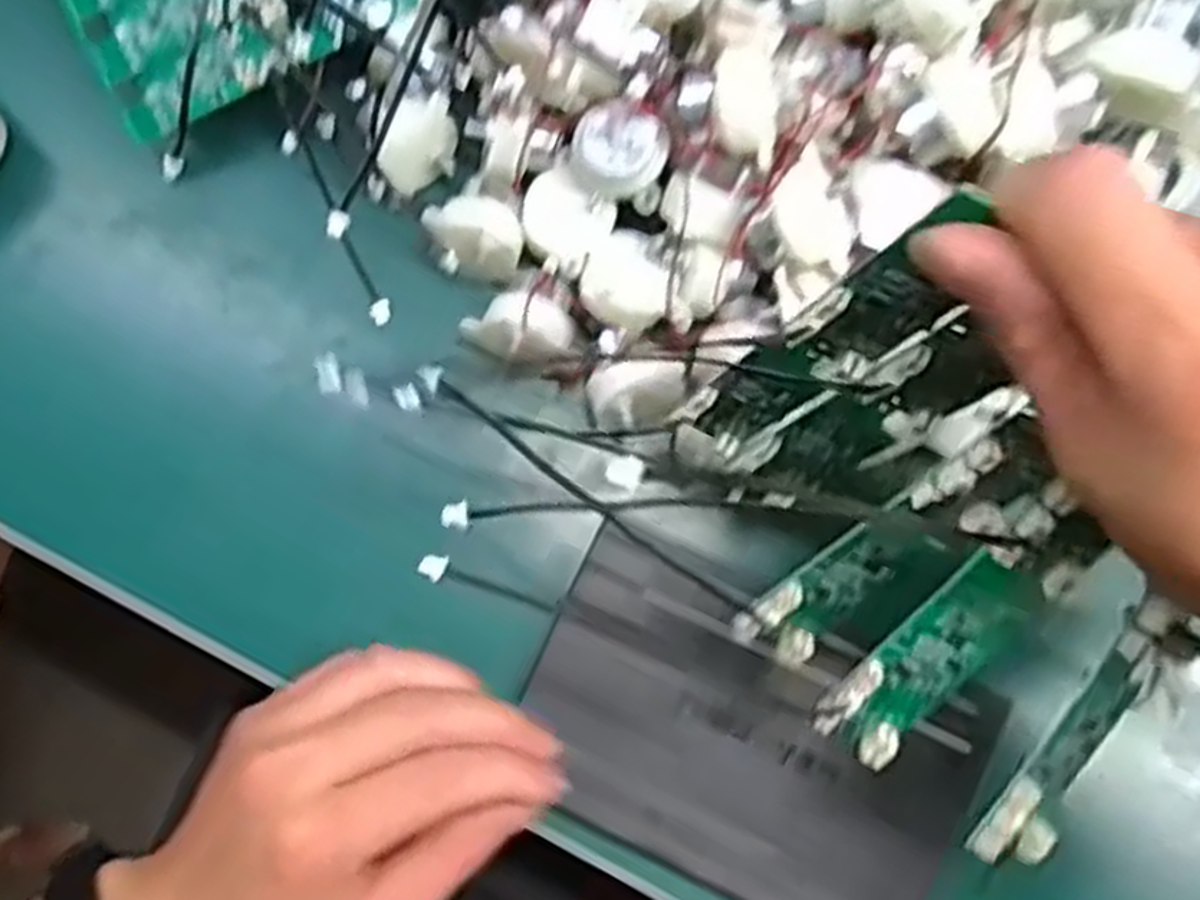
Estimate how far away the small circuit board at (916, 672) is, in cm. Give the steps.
Opposite edges: (845, 742), (1025, 568)
True size ≈ 6.7 cm
Size in the image = sqrt((1025 - 845)^2 + (742 - 568)^2) = 250 px
Focal length ≈ 1100 px
Depth = focal length * true size / size in the image = 1100 * 6.7 / 250 = 29.5 cm
